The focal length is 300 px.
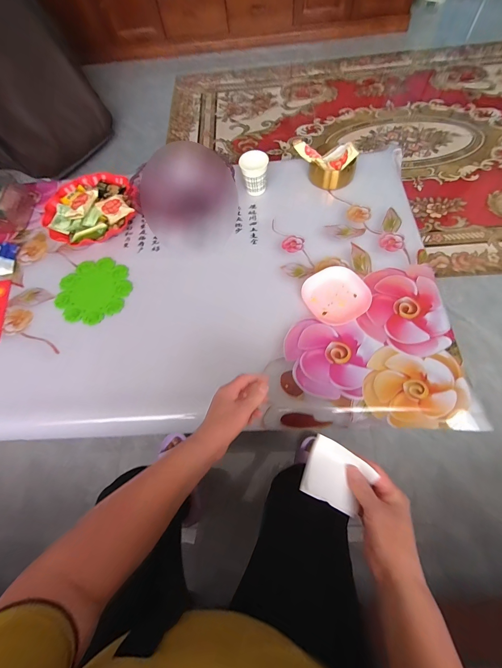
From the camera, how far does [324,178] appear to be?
76.1cm

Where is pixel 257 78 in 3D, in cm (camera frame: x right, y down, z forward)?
(3.9, -153.2, 179.0)

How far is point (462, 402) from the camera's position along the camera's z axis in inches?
21.20

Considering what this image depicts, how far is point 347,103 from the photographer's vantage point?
1.615 m

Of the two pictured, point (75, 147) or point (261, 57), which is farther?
point (261, 57)

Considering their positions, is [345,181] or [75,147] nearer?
[345,181]

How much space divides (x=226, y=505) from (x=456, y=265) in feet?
3.900

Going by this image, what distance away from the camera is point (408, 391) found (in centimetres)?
54.7

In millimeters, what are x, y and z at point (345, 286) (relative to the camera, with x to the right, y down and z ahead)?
(202, -101, 638)

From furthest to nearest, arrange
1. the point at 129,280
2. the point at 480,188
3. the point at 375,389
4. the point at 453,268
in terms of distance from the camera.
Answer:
the point at 480,188, the point at 453,268, the point at 129,280, the point at 375,389

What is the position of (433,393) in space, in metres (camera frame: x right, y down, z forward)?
(0.330, 0.107, 0.539)

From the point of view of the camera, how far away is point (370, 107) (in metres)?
1.589

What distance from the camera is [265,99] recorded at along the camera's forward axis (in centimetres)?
169.1

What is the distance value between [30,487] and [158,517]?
872 millimetres

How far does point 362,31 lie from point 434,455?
246.1cm

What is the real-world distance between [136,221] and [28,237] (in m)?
0.297

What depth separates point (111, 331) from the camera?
0.664 m

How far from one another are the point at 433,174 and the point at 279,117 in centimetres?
85.1

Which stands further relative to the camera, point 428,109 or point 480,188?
point 428,109

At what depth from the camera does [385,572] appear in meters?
0.316

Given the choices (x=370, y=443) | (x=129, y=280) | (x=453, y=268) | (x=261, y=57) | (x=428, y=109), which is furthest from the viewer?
(x=261, y=57)

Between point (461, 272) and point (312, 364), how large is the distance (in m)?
0.926

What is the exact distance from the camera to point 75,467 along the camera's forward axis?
0.941 metres
